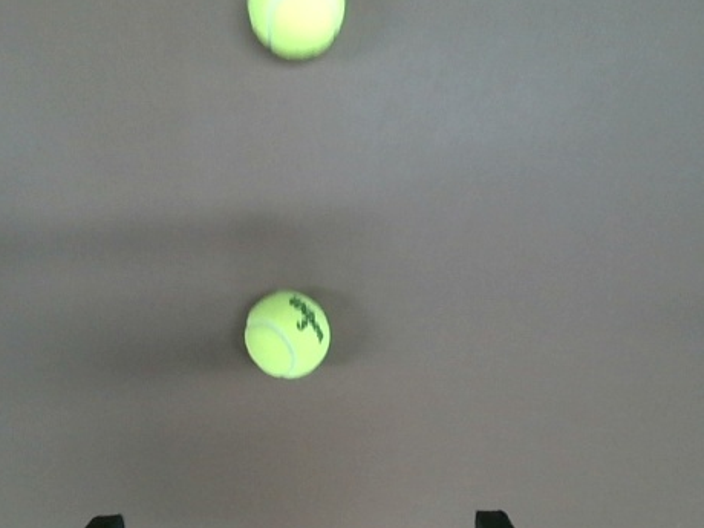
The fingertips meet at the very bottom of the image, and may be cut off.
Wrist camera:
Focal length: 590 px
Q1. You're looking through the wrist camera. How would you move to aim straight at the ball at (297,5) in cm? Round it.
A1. Left by 2 cm and up by 23 cm.

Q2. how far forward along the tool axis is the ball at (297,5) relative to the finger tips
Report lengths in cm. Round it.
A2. Around 26 cm.

